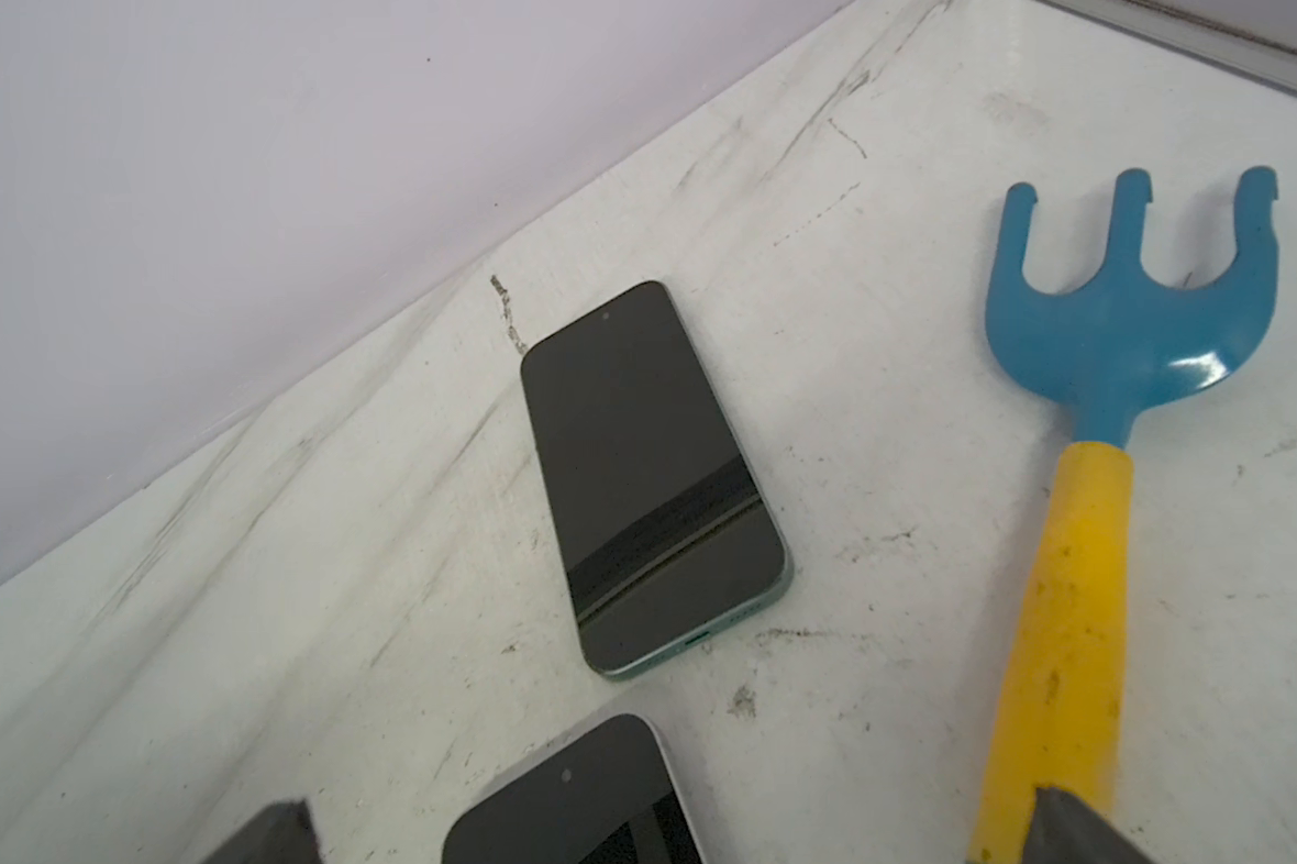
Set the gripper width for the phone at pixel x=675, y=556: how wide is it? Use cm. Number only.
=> 7.0
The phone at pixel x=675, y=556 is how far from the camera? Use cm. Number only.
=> 23.8
